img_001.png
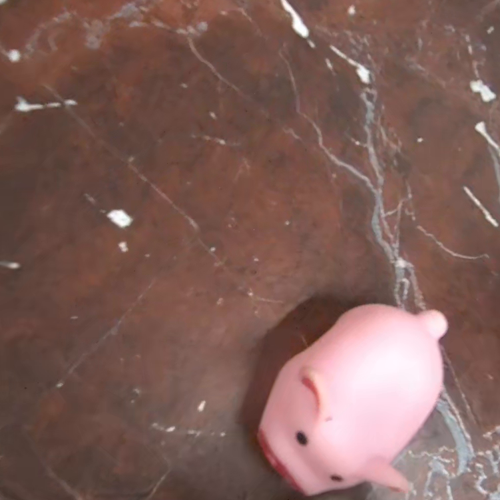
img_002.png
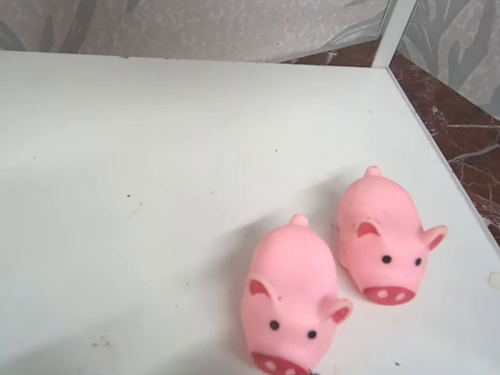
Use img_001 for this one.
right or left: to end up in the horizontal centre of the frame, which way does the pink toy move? left
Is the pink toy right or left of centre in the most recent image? right
